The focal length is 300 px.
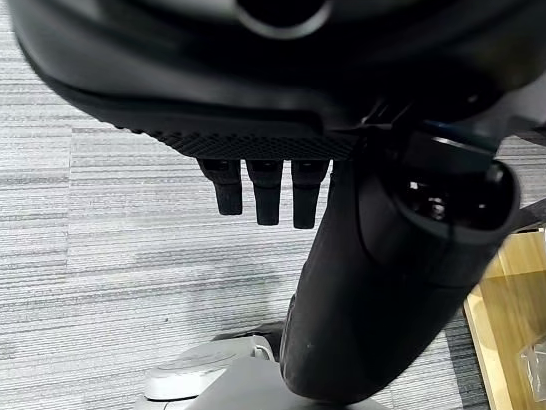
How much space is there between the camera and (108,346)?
0.518 meters

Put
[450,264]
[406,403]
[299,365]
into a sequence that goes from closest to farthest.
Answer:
[450,264], [299,365], [406,403]

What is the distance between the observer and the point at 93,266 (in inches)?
21.47

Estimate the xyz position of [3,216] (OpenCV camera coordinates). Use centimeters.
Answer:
(-45.9, 2.0, 55.1)

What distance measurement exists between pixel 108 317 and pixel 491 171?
603 millimetres

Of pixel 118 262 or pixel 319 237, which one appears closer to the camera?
pixel 319 237

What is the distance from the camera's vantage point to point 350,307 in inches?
2.33

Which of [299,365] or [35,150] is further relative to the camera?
[35,150]

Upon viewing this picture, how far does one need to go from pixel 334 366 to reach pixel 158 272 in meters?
0.535

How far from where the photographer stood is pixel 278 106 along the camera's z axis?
0.177 ft

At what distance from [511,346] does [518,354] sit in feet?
0.051

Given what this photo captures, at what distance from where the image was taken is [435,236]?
1.80 inches

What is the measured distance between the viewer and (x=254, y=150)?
81mm

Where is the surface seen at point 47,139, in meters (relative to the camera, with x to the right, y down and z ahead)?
(-0.412, -0.120, 0.592)

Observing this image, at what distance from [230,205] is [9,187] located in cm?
59.8

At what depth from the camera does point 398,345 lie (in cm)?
6.1

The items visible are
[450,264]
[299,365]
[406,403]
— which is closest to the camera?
[450,264]

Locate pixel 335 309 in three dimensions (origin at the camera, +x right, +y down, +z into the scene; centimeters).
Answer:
(1.3, 2.2, 6.2)

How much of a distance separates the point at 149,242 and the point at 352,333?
557 millimetres

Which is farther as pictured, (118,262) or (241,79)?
(118,262)

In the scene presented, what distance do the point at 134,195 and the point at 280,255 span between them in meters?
0.293

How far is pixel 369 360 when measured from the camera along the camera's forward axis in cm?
6.5

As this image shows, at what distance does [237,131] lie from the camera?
66 mm
